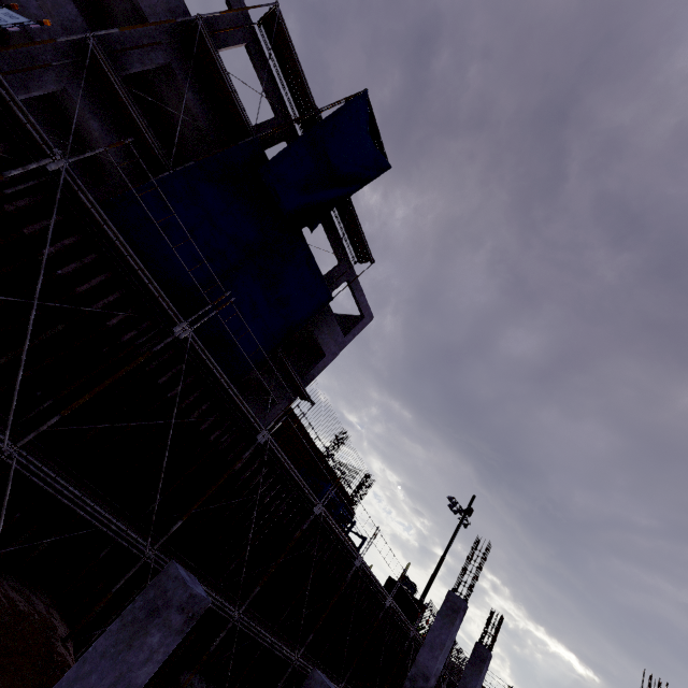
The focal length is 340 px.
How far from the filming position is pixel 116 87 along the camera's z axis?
10953 mm

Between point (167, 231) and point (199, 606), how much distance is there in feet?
38.0

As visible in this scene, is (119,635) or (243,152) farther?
(243,152)

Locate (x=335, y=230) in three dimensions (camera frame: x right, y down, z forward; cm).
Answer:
(-47, -663, 2011)

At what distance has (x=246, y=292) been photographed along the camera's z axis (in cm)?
1470

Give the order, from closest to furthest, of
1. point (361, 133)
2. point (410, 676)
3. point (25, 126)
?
point (25, 126), point (410, 676), point (361, 133)

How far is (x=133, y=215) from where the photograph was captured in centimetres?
1159

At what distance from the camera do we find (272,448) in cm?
1173

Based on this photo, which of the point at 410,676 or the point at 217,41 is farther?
the point at 217,41

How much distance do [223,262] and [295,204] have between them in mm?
4244

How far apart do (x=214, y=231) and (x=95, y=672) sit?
12686 mm

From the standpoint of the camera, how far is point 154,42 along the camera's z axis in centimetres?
1276

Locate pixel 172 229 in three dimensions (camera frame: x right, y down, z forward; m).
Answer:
(-6.20, -4.14, 12.45)

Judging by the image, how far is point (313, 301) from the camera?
17.3 meters

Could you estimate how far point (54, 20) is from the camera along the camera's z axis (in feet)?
36.0

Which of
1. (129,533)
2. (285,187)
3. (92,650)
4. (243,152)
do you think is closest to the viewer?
(92,650)

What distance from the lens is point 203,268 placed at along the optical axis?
1335 cm

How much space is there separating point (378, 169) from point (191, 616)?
20.2 metres

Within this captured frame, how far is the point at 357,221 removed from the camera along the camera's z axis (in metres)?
19.0

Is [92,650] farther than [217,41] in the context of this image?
No

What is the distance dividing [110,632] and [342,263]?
18.6 metres

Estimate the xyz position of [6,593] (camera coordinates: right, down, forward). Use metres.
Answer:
(-7.01, 5.20, 7.16)

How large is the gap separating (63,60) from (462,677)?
87.2ft
